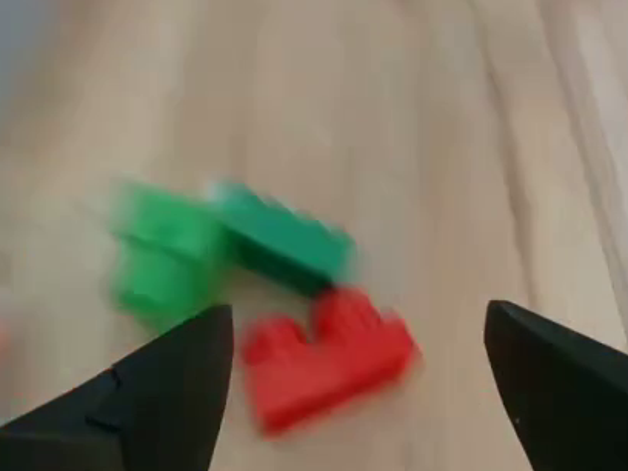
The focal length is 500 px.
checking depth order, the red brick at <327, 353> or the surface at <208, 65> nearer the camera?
red brick at <327, 353>
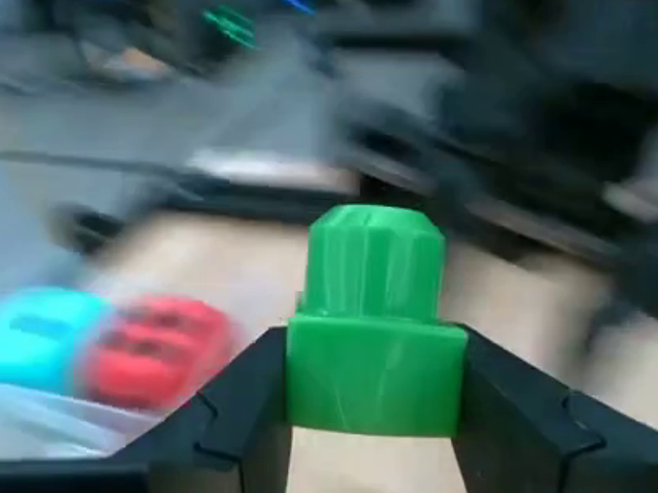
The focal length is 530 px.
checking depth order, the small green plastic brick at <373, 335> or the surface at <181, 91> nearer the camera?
small green plastic brick at <373, 335>
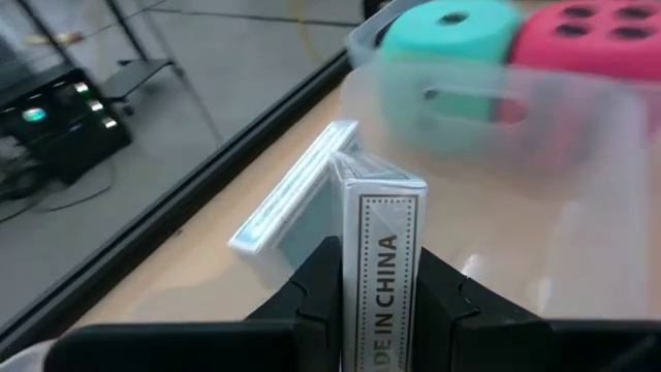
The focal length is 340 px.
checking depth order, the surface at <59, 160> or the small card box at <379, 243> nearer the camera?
small card box at <379, 243>
